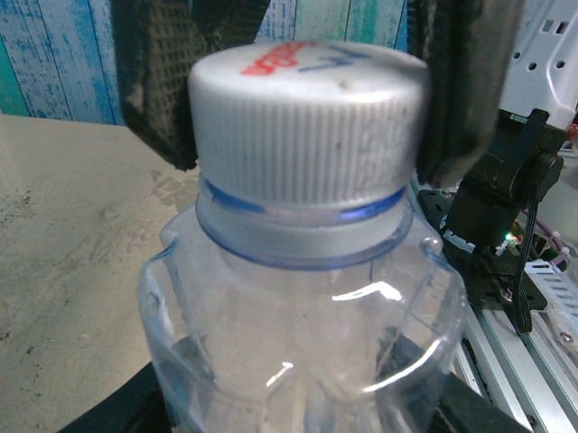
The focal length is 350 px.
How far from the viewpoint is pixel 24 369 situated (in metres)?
0.233

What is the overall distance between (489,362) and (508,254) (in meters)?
0.138

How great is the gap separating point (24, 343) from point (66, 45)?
53.6 cm

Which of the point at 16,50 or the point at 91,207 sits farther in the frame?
the point at 16,50

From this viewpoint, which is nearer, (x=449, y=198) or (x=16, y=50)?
(x=449, y=198)

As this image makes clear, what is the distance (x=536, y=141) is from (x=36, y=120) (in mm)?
696

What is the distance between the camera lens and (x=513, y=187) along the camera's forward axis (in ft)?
0.991

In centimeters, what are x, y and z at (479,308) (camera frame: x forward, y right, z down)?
(31.3, 16.9, 8.1)

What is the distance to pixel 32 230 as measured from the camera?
0.351m

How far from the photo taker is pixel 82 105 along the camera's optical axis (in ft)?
2.097

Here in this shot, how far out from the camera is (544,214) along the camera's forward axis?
0.482m

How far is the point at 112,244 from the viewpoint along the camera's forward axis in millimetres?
344

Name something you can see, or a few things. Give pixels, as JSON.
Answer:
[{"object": "white ribbed bottle cap", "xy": [307, 117]}]

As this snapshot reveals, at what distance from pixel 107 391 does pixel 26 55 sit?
0.631m

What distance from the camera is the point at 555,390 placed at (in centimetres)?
25.8

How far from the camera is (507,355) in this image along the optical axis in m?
0.277

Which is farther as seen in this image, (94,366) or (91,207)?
(91,207)

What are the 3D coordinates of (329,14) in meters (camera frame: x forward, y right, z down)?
(0.537, 0.059, -0.310)
